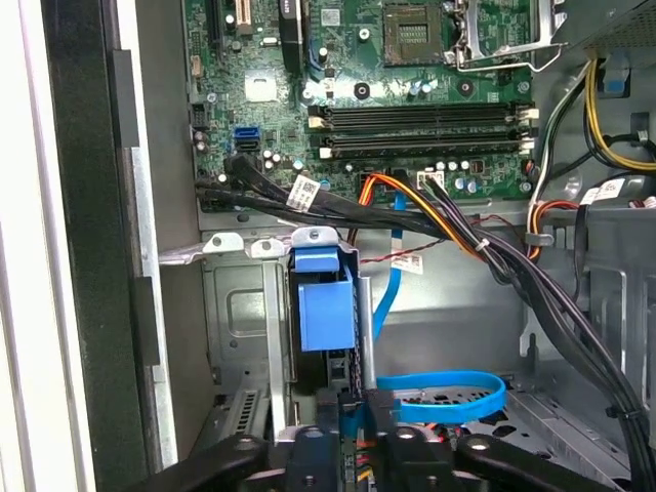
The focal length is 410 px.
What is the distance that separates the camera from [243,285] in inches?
12.08

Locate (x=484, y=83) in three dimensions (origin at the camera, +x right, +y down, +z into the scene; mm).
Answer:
(115, -121, 293)

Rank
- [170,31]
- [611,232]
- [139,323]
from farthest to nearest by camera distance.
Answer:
[170,31]
[611,232]
[139,323]

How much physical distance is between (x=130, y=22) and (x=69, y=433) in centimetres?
31.7

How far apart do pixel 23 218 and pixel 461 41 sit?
0.35m

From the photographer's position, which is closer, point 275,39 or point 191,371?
point 191,371

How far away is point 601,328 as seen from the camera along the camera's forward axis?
0.24 m

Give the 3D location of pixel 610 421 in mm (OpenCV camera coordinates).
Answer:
(170, 102, 239)

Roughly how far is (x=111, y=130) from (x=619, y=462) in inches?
11.32

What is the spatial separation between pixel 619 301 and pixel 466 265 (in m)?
0.11

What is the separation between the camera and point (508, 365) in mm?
328

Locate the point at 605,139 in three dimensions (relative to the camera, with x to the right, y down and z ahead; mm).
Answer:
(214, -85, 308)

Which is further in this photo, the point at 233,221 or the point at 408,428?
the point at 233,221

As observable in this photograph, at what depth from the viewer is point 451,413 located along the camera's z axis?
15.8cm

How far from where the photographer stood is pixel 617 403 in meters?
0.20

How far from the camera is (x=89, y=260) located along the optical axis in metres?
0.13

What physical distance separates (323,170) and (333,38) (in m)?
0.09

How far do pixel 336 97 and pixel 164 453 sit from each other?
239mm

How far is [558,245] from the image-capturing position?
26.6 cm

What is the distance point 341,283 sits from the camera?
0.16m

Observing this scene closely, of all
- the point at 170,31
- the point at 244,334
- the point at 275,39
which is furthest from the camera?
the point at 244,334

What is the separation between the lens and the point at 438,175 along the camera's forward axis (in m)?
0.27

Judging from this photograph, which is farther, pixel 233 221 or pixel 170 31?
pixel 233 221
